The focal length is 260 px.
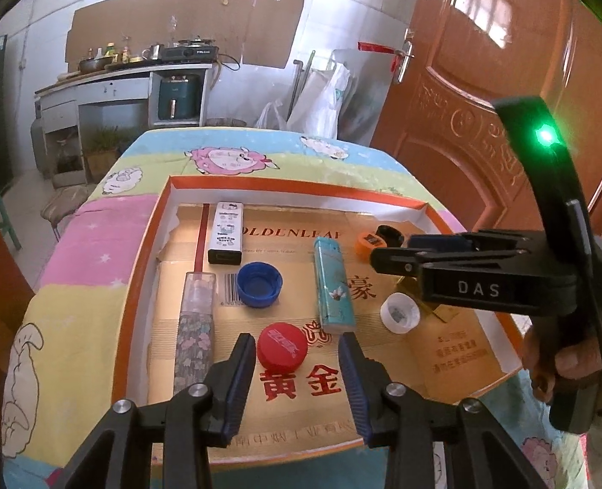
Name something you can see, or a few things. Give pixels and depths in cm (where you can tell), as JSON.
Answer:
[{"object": "blue cap", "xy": [259, 284], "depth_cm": 17.3}, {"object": "wooden door", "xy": [493, 115], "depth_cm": 48.4}, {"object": "red cap", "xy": [282, 350], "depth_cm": 13.8}, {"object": "orange cap", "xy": [368, 243]}, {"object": "floral tube", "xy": [195, 328], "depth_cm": 12.6}, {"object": "kitchen counter", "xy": [131, 86], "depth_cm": 103.8}]

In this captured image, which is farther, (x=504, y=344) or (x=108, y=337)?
(x=504, y=344)

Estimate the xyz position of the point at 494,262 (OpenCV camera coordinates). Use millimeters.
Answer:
(93, 6, 100)

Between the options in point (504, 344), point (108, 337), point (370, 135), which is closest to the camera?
point (108, 337)

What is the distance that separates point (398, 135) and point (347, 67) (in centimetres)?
116.3

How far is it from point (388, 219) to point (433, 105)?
66.4cm

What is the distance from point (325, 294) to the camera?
0.175m

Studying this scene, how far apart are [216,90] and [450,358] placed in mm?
1988

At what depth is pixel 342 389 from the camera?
0.139 metres

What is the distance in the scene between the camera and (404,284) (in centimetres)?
21.1

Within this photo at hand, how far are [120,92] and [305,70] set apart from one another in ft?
4.267

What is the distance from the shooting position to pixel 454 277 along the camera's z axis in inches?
4.15

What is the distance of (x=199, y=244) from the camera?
0.199 metres

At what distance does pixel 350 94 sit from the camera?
1.463 m

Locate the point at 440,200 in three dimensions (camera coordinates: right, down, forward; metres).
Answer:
(0.422, -0.144, 0.712)

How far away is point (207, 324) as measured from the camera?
0.429 feet

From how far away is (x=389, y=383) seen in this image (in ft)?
0.254

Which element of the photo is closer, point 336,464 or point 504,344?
point 336,464
